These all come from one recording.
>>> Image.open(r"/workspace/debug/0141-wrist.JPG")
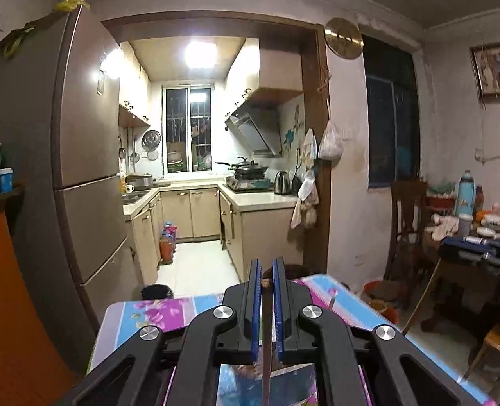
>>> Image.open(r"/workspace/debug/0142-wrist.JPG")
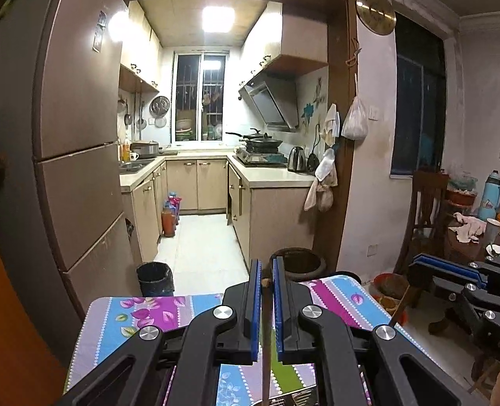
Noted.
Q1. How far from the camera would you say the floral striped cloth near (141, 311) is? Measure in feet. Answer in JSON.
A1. {"estimate_ft": 1.7}

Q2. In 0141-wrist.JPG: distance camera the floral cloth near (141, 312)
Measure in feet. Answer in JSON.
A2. {"estimate_ft": 2.0}

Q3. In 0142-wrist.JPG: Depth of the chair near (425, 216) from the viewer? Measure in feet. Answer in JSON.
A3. {"estimate_ft": 5.2}

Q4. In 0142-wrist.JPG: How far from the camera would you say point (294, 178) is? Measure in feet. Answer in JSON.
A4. {"estimate_ft": 5.5}

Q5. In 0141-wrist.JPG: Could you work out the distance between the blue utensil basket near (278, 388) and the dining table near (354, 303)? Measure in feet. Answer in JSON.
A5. {"estimate_ft": 1.4}

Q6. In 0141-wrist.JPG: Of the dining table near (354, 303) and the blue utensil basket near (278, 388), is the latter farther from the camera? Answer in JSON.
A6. {"estimate": false}

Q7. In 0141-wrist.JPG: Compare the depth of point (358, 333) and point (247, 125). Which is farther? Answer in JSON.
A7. {"estimate": "point (247, 125)"}

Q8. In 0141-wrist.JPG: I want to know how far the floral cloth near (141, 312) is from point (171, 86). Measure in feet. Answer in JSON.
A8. {"estimate_ft": 11.0}

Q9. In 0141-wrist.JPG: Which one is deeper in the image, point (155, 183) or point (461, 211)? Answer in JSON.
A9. {"estimate": "point (155, 183)"}

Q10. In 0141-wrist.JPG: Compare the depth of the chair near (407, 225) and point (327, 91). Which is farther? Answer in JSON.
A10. {"estimate": "chair near (407, 225)"}

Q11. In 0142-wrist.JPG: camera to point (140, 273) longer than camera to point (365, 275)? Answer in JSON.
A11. {"estimate": false}

